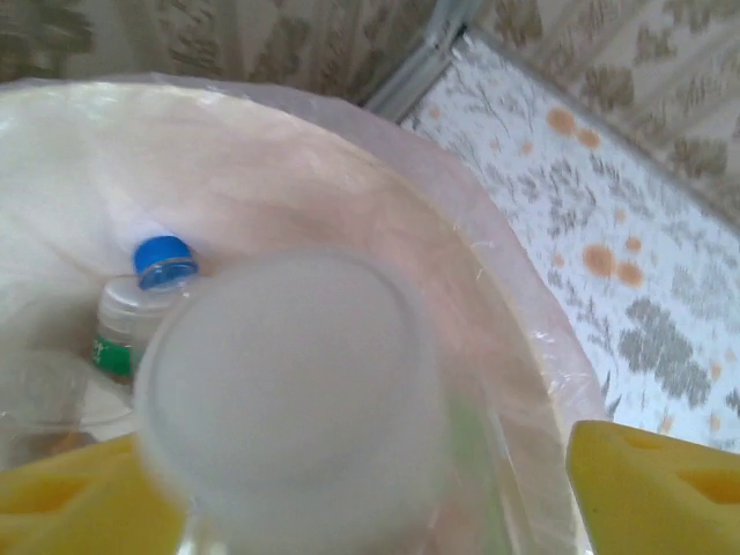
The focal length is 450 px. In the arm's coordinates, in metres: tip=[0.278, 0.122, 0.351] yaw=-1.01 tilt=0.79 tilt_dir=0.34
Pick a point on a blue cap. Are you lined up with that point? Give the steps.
Blue cap: pixel (155, 251)
Where the gripper would land if it went straight down: (302, 429)
Error right in the picture ≈ -0.088 m
Error up in the picture ≈ 0.091 m
Picture right, in the arm's axes = (cos(yaw), sin(yaw)) = (cos(-1.01), sin(-1.01)) = (0.532, -0.847)
Picture up, in the arm's axes = (-sin(yaw), cos(yaw)) = (0.847, 0.532)
Move = error right · picture right + error up · picture up = -0.088 · (0.532, -0.847) + 0.091 · (0.847, 0.532) = (0.030, 0.123) m
Goal = tip + move = (0.278, 0.122) + (0.030, 0.123) = (0.308, 0.245) m
Distance to move = √(0.030² + 0.123²) = 0.127 m
Lined up (within 0.02 m)? 0.127 ≥ 0.02, so no
